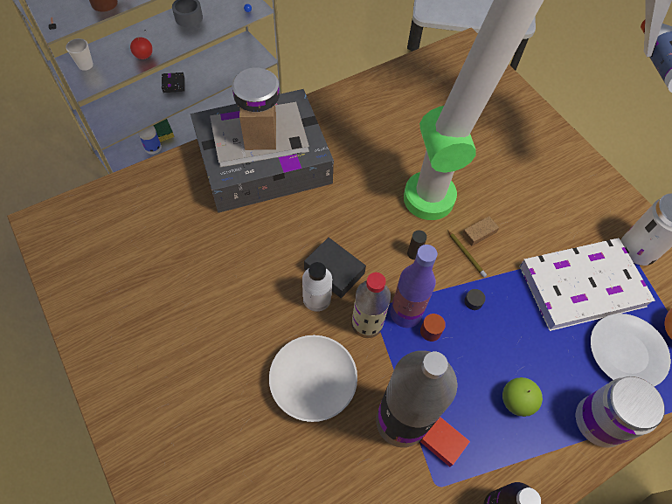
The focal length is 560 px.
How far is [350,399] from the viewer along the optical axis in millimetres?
943

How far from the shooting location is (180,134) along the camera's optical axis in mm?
2298

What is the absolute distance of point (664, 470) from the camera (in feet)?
5.64

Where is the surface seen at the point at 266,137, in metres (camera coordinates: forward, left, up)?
(1.084, 0.135, 0.220)

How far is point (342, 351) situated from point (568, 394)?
40.7cm

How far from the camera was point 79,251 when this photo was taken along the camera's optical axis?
110.2 cm

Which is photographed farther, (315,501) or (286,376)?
(286,376)

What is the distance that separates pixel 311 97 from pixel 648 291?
0.82 meters

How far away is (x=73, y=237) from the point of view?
3.664 ft

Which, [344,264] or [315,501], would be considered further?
[344,264]

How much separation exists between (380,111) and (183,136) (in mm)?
1231

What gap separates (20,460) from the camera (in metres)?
1.68

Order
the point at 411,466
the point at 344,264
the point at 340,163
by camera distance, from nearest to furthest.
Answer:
the point at 411,466, the point at 344,264, the point at 340,163

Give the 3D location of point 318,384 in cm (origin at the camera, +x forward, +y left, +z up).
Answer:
(98.3, 3.1, -23.2)

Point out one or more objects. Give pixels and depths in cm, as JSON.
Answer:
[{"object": "bottle", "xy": [317, 287], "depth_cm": 97.9}, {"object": "box", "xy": [480, 231], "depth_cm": 113.0}]

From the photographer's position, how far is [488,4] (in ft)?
6.76

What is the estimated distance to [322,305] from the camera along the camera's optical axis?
1036 millimetres

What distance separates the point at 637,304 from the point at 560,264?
0.15 meters
